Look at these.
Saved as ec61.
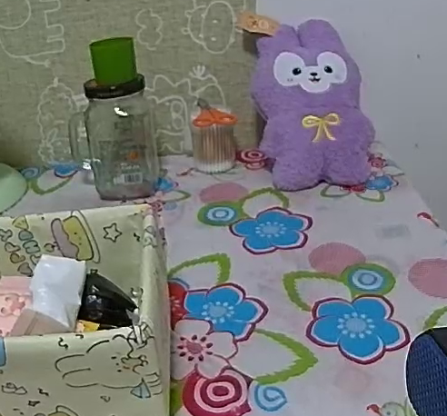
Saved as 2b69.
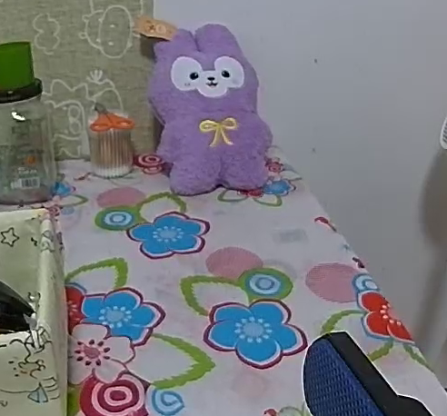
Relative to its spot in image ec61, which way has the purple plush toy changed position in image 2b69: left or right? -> left
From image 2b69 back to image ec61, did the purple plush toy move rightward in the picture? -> yes
